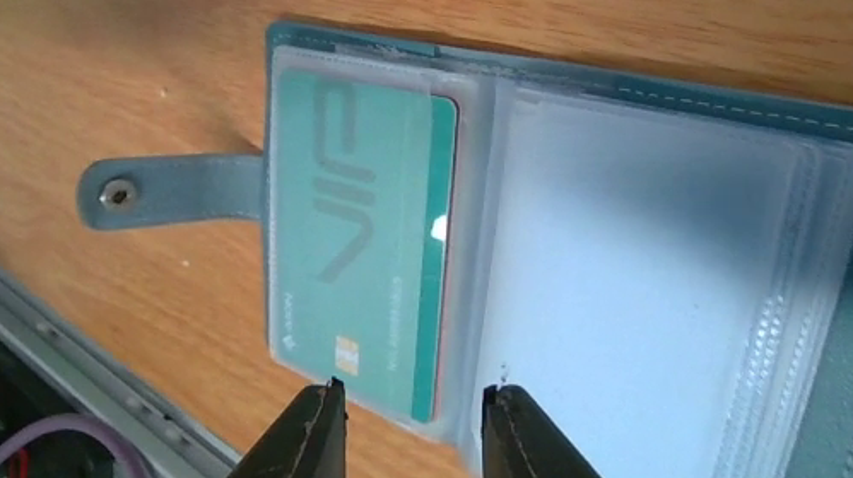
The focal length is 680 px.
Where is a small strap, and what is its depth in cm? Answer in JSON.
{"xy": [146, 192], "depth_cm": 19.1}
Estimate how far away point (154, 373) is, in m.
0.273
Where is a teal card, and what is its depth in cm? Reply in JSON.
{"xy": [363, 152], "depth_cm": 16.5}
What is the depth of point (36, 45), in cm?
27.6
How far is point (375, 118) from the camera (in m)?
0.161
